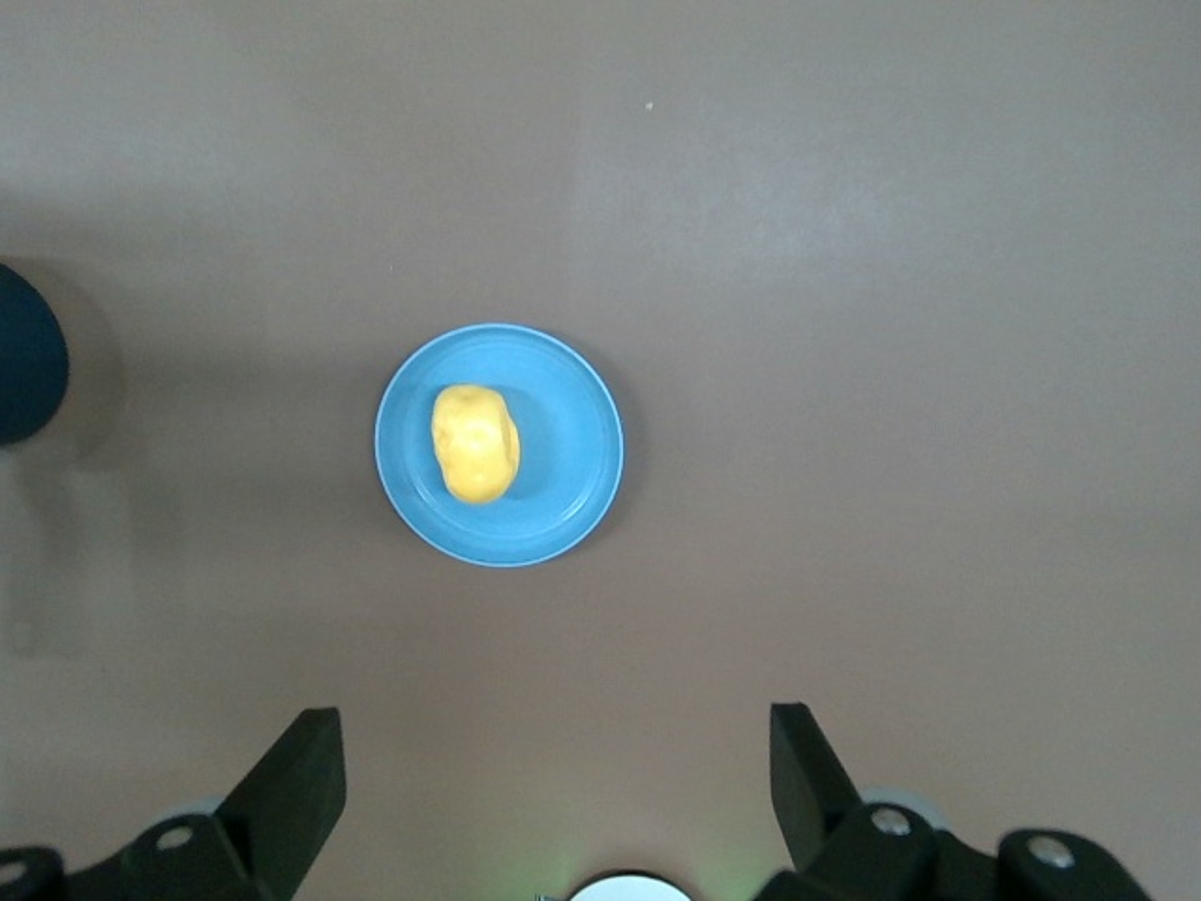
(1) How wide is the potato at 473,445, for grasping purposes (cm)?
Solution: Around 6.3cm, I'd say.
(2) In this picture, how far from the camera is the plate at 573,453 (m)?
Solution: The depth is 0.592m.
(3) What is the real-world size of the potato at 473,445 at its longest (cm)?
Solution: Estimated 9.0cm.
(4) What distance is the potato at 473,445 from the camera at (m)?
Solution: Roughly 0.539m from the viewpoint.
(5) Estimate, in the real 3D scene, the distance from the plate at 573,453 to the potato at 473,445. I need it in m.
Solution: Around 0.089m, point to point.
